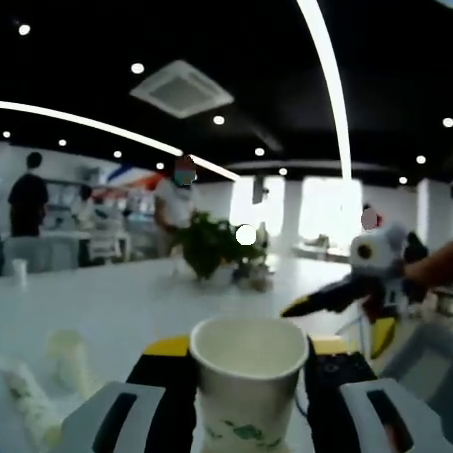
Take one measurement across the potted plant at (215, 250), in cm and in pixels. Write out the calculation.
Real span ≈ 23.1 cm
Opposite edges: (196, 274), (234, 227)
Span in pixels = √((234 − 196)² + (274 − 227)²) = 60 px
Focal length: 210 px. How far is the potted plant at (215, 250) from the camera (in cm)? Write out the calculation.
Distance = focal length × real span ÷ span in pixels = 210 × 23.1 ÷ 60 = 80.8 cm
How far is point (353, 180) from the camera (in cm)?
461.7
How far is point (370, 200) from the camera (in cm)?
443.4
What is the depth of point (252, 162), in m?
4.918
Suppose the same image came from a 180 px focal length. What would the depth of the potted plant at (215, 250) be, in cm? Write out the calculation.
Distance = focal length × real span ÷ span in pixels = 180 × 23.1 ÷ 60 = 69.3 cm
